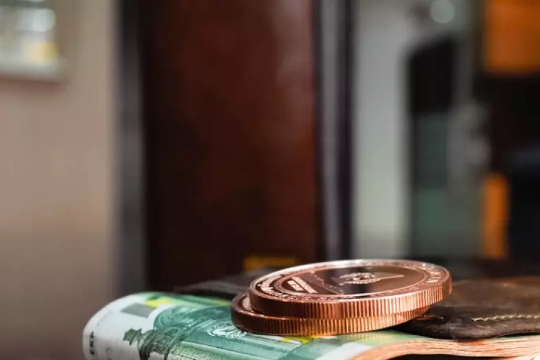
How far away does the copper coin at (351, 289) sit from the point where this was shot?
26.1 cm
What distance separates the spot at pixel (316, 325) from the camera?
25.1 cm
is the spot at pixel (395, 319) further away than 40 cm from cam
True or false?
false
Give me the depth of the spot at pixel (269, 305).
25.8 cm
